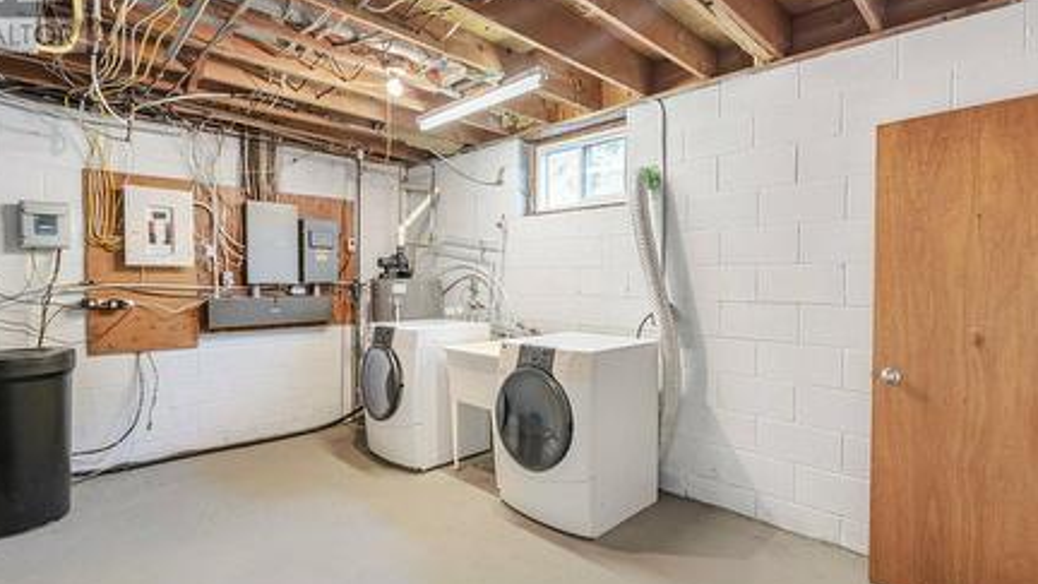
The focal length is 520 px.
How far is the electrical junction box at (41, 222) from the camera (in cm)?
303.3
